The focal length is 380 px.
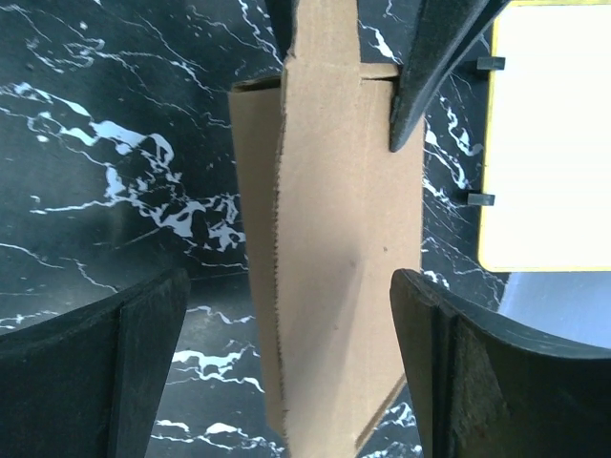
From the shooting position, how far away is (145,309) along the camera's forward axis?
11.1cm

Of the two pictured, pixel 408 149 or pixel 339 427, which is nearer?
pixel 339 427

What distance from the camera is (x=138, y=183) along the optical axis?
0.820ft

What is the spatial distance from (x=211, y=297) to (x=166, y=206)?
7.7 centimetres

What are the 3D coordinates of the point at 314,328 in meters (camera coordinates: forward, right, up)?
(0.133, 0.003, -0.034)

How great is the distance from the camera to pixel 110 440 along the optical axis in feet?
0.30

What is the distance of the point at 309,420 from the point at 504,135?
1.316ft

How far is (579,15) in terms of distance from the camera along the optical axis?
0.40 meters

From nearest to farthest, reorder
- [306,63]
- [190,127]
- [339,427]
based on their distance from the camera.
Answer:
[306,63] → [339,427] → [190,127]

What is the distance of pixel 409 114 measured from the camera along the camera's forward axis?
15.9 centimetres

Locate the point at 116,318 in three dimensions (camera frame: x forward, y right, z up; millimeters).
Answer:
(97, -49, -22)

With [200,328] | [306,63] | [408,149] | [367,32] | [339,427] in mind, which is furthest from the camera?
[367,32]

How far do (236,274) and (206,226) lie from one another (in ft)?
0.15

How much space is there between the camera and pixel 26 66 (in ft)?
0.69

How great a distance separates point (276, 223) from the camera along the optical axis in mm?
105

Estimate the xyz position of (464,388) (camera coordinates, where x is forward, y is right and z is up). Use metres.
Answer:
(0.089, 0.038, -0.037)

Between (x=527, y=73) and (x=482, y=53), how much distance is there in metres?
0.06

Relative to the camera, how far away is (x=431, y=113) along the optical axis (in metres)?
0.40

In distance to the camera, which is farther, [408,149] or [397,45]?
[397,45]

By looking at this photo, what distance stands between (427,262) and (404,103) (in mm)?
302

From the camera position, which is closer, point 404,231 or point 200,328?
point 404,231

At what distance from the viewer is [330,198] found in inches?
5.00

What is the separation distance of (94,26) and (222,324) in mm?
220
